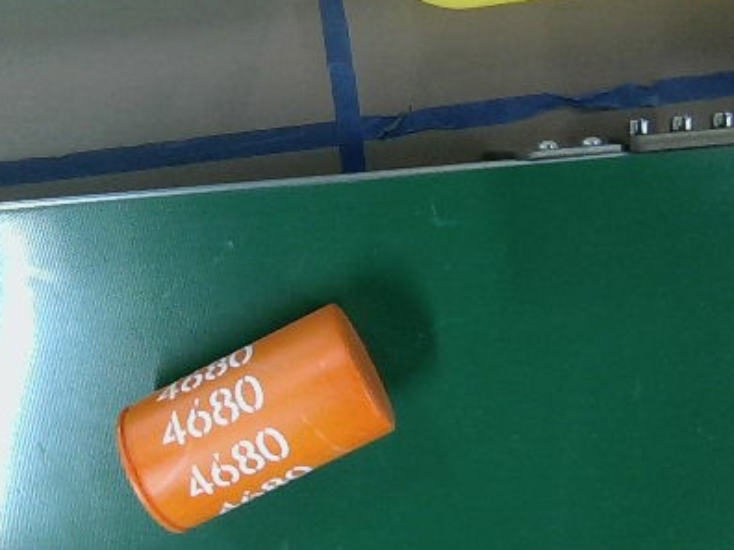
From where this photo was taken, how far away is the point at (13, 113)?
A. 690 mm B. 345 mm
B
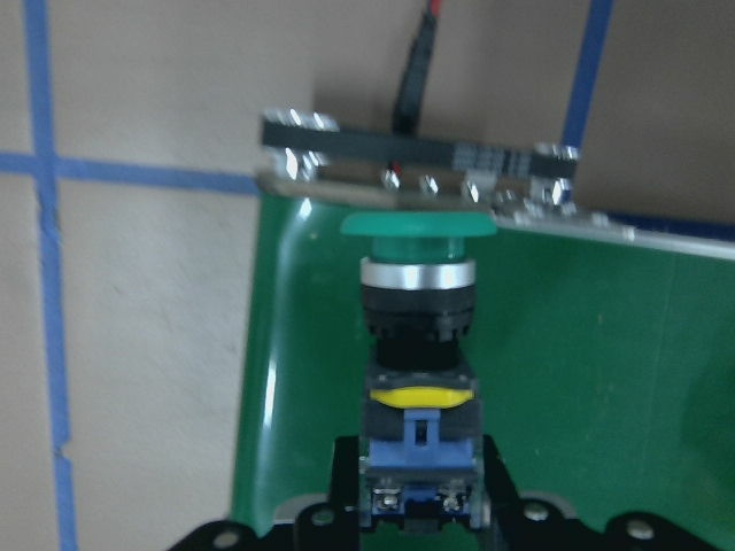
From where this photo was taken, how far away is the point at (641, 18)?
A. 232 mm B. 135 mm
A
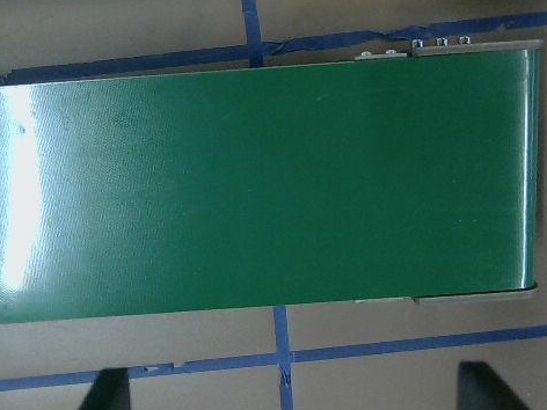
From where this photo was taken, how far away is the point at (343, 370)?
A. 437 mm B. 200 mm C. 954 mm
A
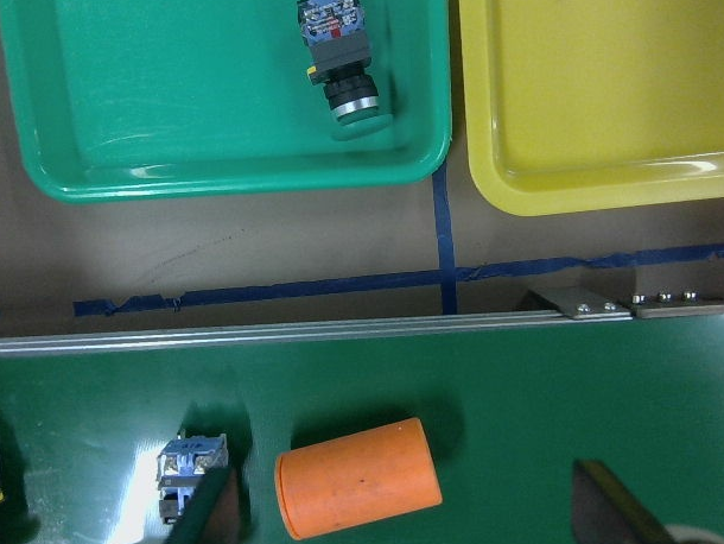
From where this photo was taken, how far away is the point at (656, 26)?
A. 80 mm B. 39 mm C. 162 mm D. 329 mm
D
